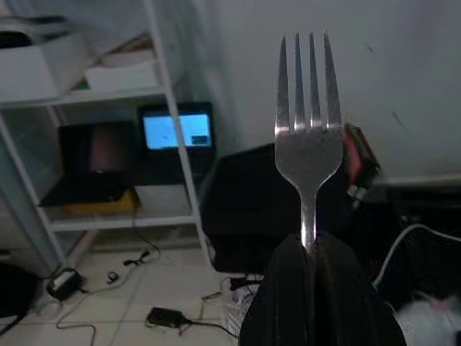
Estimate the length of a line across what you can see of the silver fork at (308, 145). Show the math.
Physical size ~ 2.1 cm
Edges: (275, 145), (342, 145)
Size in the image = 342 - 275 = 67 px
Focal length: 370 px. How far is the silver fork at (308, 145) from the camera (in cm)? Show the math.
Distance from the camera = focal length * physical size / size in the image = 370 * 2.1 / 67 = 11.6 cm
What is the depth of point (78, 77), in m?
1.090
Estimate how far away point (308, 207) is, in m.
0.110
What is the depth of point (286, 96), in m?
0.130
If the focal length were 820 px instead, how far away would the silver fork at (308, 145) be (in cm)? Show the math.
Distance from the camera = focal length * physical size / size in the image = 820 * 2.1 / 67 = 25.7 cm
